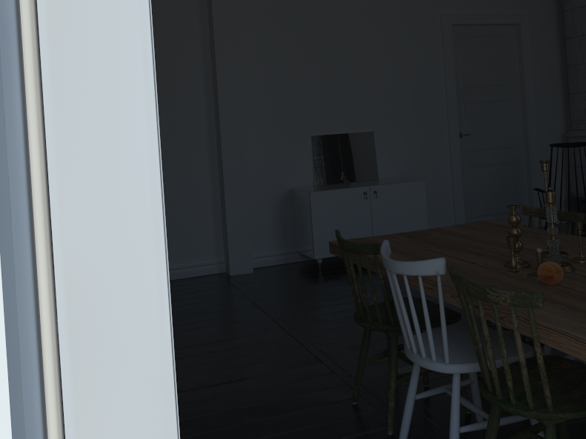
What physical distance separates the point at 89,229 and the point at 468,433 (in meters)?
2.86

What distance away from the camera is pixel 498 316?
202 cm

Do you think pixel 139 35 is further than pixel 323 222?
No

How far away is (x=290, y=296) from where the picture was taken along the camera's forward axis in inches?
209

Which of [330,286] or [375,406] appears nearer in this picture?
[375,406]

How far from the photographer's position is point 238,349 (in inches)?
164

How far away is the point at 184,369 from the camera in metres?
3.90

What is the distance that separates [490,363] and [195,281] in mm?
4261

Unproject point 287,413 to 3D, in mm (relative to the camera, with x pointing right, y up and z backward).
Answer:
(-25, -898, -3232)

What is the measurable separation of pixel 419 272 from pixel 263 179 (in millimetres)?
4141

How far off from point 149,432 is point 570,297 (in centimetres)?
212

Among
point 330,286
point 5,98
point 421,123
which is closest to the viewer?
point 5,98

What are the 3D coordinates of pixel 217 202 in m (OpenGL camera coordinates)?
(-0.72, 0.17, -6.30)

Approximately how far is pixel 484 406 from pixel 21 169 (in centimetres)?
315

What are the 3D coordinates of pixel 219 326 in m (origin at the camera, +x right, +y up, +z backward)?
(-0.50, -0.73, -4.67)

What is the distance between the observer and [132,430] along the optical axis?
0.31 meters

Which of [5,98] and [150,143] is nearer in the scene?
[5,98]

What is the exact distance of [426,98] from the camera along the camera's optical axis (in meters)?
6.90

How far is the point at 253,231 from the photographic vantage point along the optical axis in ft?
21.1

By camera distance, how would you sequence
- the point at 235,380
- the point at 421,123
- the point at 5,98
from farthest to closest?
the point at 421,123, the point at 235,380, the point at 5,98

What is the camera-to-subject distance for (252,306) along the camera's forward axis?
5.11 m

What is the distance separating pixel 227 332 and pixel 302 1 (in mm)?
3471

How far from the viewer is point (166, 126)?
238 inches
